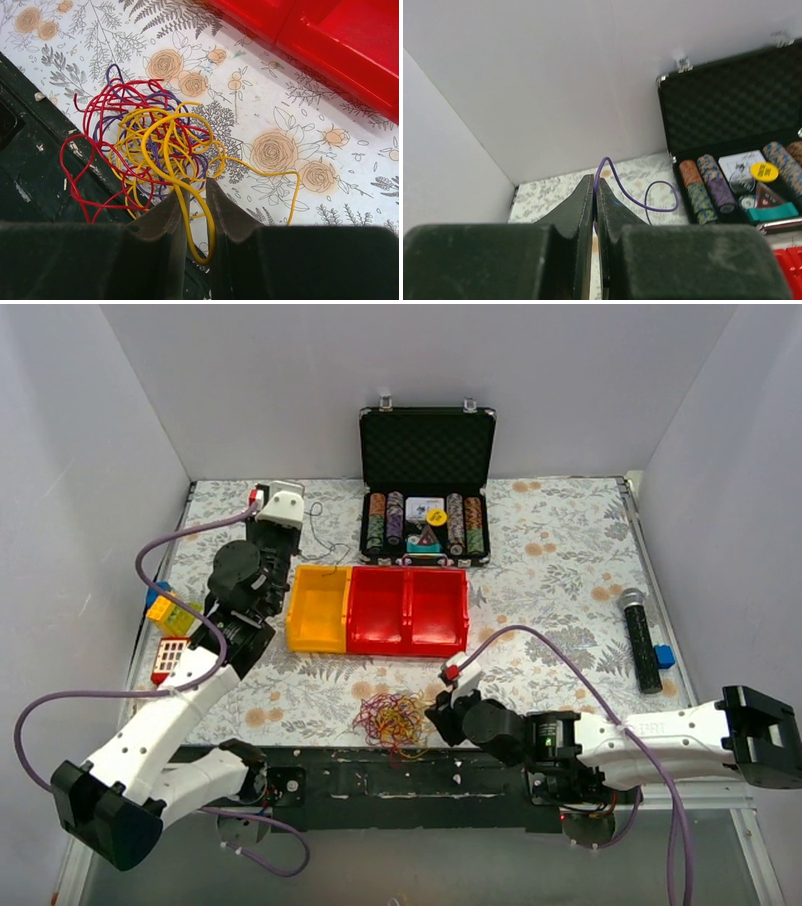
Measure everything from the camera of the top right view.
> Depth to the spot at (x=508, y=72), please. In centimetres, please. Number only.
52.3
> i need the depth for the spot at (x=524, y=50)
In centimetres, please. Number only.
49.4
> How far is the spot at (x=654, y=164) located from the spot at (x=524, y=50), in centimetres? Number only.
41.9
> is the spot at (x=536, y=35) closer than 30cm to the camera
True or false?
False.
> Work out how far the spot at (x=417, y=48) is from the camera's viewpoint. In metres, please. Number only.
0.485
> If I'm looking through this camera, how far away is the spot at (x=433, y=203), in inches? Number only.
19.3
